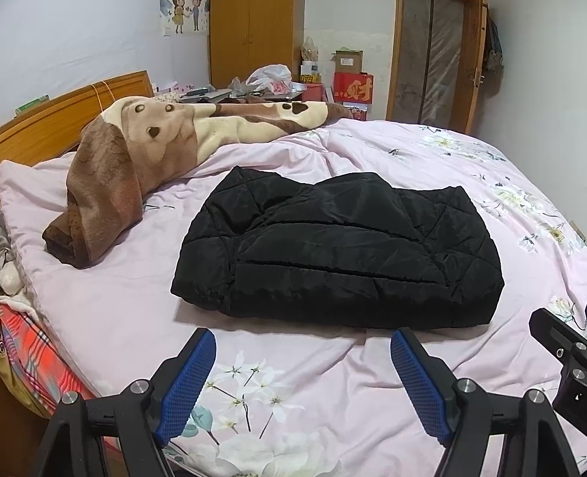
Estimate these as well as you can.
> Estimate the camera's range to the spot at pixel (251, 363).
31.2 cm.
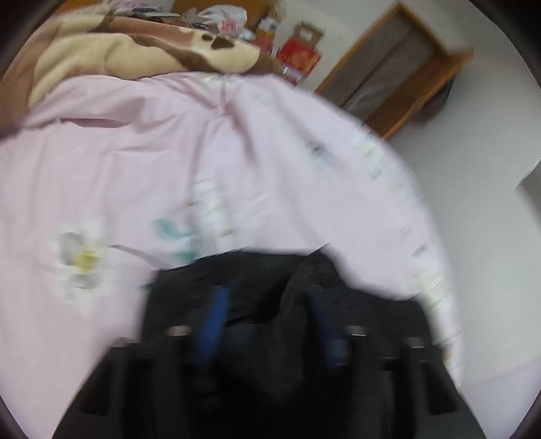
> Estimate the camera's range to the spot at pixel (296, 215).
33.3 cm.
